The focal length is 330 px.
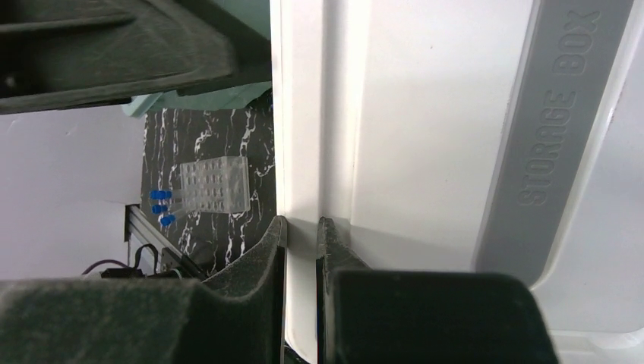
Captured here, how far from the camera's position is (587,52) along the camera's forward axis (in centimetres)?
12.5

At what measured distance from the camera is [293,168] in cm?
13.7

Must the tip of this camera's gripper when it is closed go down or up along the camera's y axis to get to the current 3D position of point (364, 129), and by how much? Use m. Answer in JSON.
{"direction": "up", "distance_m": 0.041}

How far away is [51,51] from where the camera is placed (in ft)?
0.367

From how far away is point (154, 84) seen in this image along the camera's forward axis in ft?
0.373

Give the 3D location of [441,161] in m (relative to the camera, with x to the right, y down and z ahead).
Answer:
(0.052, -0.010, 0.142)

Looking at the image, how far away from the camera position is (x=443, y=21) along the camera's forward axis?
0.398 ft

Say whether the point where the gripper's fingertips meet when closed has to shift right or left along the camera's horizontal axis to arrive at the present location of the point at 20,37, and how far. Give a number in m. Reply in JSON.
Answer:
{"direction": "left", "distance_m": 0.091}

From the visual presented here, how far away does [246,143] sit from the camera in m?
0.457

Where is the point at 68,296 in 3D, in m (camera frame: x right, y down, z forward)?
(-0.025, 0.011, 0.032)

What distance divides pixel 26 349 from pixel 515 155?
0.519 feet

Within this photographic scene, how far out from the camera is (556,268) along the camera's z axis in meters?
0.167

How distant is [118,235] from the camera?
0.804 metres

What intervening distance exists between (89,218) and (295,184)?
80.6 cm

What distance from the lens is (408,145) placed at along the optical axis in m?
0.141

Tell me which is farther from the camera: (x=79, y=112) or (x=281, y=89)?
(x=79, y=112)

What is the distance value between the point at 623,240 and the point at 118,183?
0.877 meters

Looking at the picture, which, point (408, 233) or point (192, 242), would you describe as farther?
point (192, 242)

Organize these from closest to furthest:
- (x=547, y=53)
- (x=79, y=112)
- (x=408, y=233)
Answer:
(x=547, y=53), (x=408, y=233), (x=79, y=112)

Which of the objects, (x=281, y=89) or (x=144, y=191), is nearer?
(x=281, y=89)

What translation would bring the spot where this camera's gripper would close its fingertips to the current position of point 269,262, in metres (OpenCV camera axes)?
(-0.006, 0.003, -0.060)

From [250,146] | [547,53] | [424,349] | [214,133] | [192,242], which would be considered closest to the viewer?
[424,349]

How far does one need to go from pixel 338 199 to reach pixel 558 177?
0.099m

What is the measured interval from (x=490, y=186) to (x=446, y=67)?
0.056 metres

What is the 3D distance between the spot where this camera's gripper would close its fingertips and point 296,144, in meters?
0.038

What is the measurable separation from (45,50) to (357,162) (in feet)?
0.395

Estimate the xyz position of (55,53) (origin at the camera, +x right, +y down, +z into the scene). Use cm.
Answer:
(-9.2, -4.5, 11.2)
